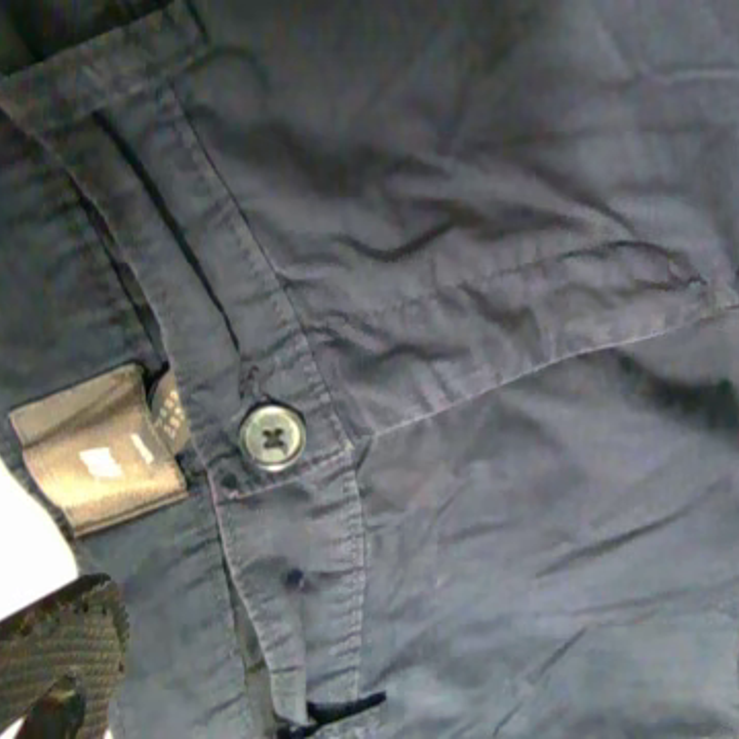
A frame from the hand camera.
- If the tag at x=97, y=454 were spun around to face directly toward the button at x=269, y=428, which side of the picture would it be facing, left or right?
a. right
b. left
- a.
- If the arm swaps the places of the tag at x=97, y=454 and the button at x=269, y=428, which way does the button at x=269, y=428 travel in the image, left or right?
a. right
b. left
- b.
